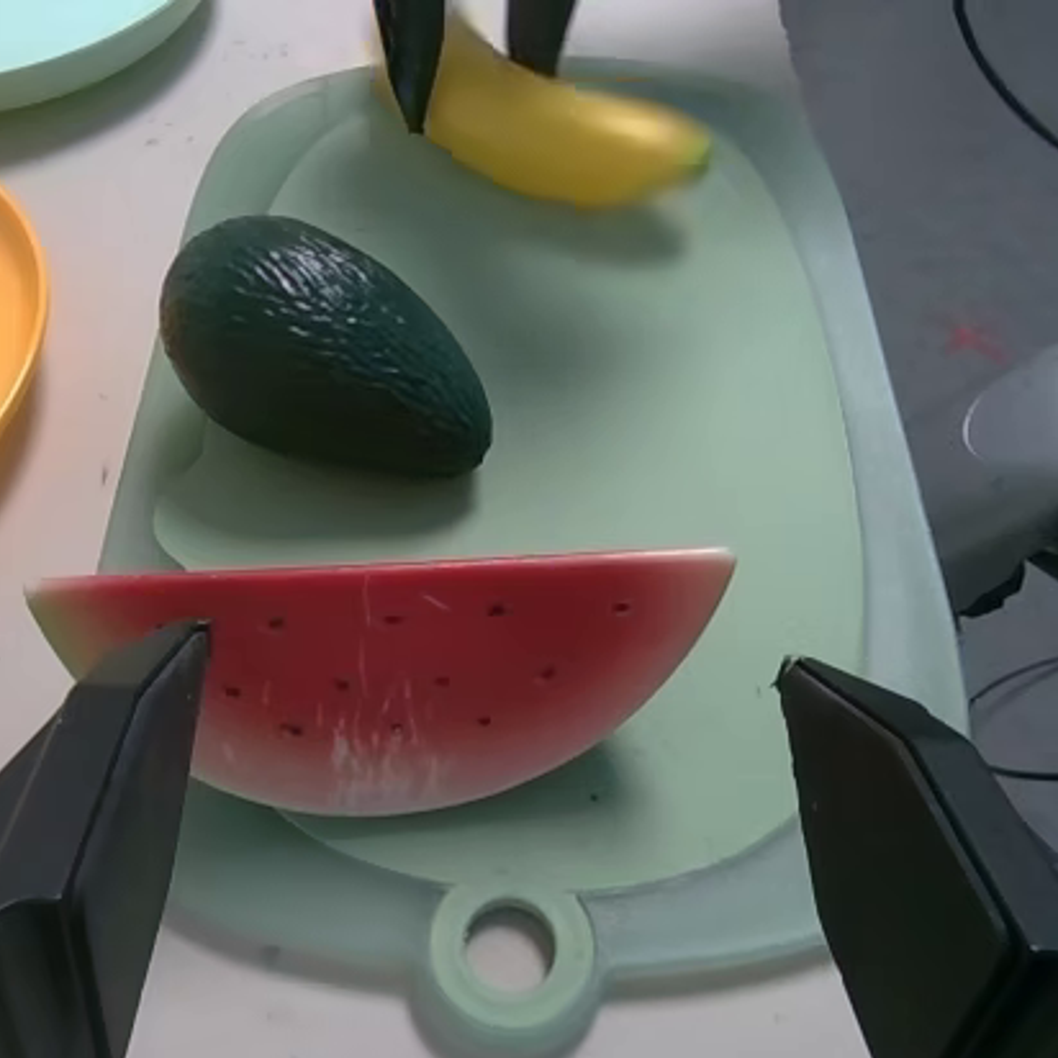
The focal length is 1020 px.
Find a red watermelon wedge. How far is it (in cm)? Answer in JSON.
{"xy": [414, 686], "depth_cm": 17.7}
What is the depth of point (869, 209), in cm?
140.5
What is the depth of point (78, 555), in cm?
25.2
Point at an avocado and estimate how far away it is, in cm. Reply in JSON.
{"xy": [299, 340], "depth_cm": 22.0}
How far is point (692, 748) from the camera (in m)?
0.208
